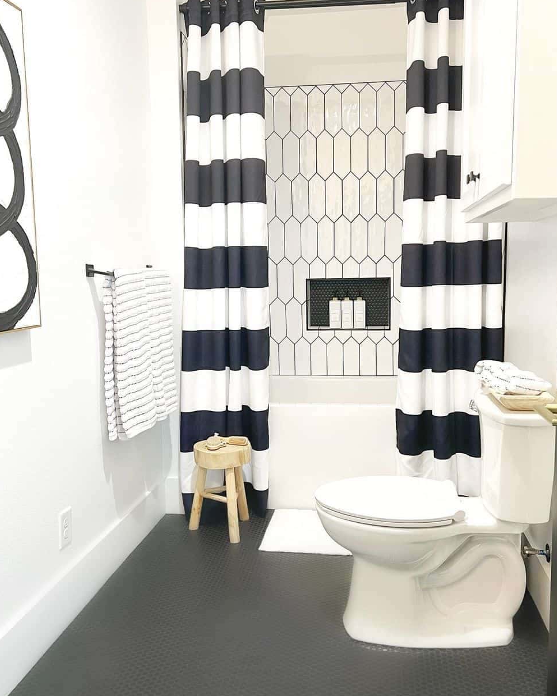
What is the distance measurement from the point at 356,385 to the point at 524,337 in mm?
1416

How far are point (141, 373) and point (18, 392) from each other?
2.19 feet

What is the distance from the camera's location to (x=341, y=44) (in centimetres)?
344

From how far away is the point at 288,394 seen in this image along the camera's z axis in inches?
148

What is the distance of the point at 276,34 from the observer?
347 centimetres

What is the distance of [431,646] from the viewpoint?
195 centimetres

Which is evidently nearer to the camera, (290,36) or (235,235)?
(235,235)

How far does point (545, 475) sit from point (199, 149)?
6.46ft

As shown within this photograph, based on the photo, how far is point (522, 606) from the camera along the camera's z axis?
2.20 meters

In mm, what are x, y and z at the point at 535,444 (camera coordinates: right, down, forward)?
(789, 296, 1885)

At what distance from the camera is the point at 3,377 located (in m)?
1.72

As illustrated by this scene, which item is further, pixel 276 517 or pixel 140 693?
pixel 276 517

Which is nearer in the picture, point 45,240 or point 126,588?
point 45,240

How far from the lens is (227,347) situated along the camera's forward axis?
2895 millimetres

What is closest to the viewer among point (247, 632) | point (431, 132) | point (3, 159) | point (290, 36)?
point (3, 159)

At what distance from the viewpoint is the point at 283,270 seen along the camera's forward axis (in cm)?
371

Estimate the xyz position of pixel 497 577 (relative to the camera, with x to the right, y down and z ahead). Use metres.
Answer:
(0.72, 0.75, 2.02)

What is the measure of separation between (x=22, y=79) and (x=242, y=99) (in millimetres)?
1185

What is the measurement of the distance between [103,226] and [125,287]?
26cm

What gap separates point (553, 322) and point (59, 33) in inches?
74.5

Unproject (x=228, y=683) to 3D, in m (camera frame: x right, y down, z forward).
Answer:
(-0.14, 0.95, 1.77)

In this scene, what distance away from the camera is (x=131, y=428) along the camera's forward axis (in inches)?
92.5

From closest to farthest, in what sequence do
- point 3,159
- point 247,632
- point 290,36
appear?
1. point 3,159
2. point 247,632
3. point 290,36
